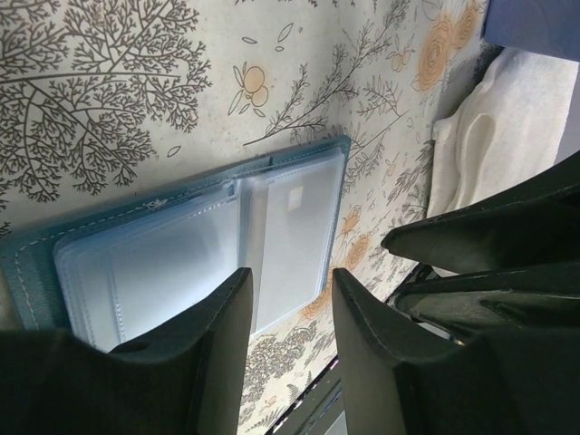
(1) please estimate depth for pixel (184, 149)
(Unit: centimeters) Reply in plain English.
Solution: From the viewpoint of this photo, pixel (184, 149) is 14 centimeters away.
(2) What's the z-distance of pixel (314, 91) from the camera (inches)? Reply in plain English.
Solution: From the lens, pixel (314, 91) is about 7 inches away.
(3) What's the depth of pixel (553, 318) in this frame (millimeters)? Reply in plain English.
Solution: In camera coordinates, pixel (553, 318) has a depth of 158 millimeters.
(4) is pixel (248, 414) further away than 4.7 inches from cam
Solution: yes
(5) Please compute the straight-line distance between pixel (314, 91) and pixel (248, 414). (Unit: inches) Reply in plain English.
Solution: The direct distance between pixel (314, 91) and pixel (248, 414) works out to 9 inches.
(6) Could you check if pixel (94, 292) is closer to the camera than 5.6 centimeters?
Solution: no
